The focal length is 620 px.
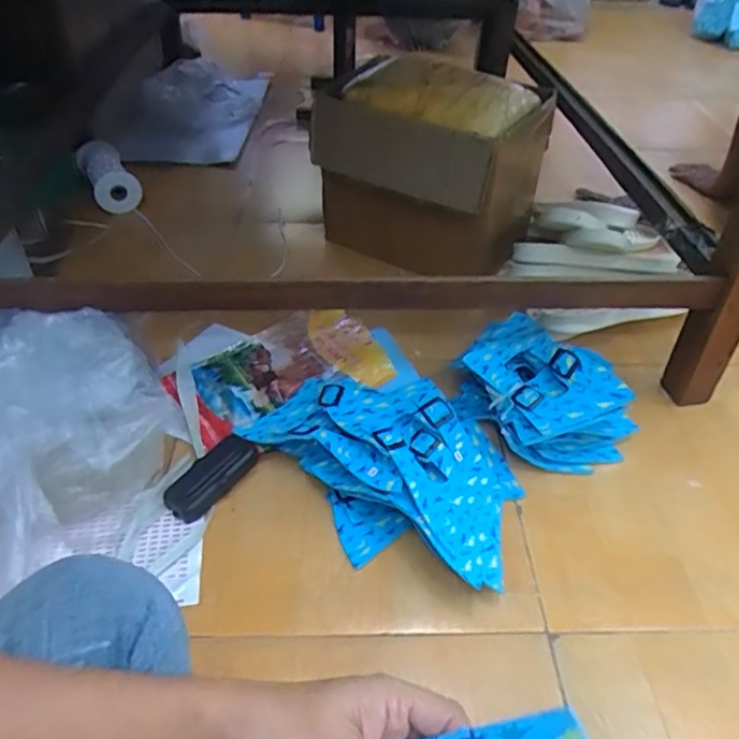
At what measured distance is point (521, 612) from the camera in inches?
24.12

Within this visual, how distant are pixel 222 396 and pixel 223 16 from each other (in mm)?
1797

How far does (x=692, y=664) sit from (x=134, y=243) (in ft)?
3.536

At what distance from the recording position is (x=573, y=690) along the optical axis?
560mm

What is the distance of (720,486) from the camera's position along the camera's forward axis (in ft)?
2.406

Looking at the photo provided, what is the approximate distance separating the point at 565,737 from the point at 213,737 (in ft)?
0.540

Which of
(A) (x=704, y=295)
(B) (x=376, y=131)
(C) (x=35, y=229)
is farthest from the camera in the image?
(C) (x=35, y=229)

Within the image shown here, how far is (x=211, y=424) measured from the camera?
789 mm

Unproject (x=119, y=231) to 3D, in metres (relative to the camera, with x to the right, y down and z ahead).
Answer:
(-0.464, -0.257, 1.159)

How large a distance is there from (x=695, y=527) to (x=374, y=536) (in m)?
0.356

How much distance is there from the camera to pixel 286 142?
1504 mm

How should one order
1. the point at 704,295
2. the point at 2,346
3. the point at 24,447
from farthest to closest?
the point at 704,295 → the point at 2,346 → the point at 24,447

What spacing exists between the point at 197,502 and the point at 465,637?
31.2cm

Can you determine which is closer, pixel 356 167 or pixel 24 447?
pixel 24 447

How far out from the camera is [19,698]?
0.293m

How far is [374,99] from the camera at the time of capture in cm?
94.0

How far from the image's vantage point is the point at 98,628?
0.365 meters

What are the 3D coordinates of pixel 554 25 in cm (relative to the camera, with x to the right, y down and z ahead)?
(66.6, -123.8, 224.1)

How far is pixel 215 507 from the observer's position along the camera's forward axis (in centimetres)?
68.4

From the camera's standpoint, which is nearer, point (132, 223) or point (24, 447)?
point (24, 447)

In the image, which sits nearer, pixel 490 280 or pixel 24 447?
pixel 24 447

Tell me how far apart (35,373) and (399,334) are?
501 mm

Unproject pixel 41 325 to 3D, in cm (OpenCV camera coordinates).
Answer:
(-37.1, -4.9, 70.5)
